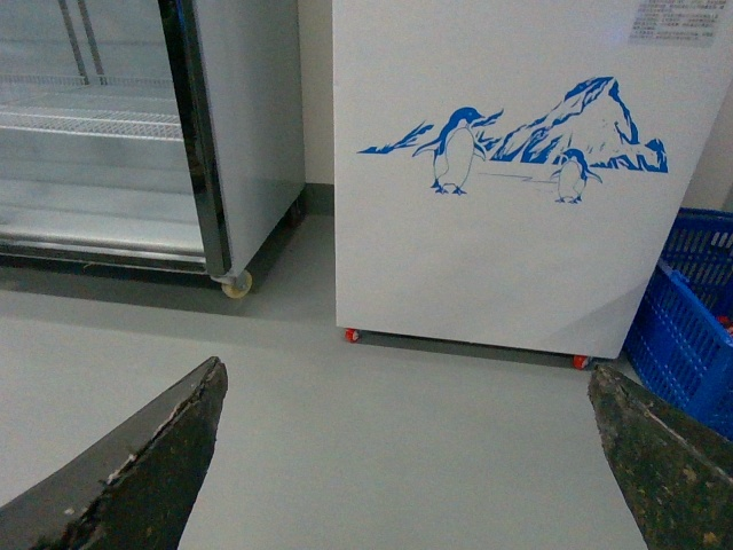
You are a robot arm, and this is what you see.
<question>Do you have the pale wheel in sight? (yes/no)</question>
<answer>yes</answer>
